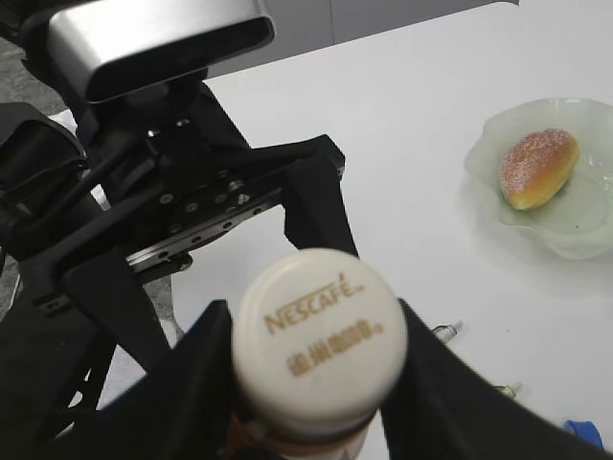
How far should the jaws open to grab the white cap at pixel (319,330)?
Roughly 3.2cm

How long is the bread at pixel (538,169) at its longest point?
Roughly 10.6cm

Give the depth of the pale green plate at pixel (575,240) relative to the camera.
Roughly 51.6cm

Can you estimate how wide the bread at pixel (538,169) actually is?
Roughly 7.0cm

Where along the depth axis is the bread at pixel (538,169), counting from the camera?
Roughly 53.0cm

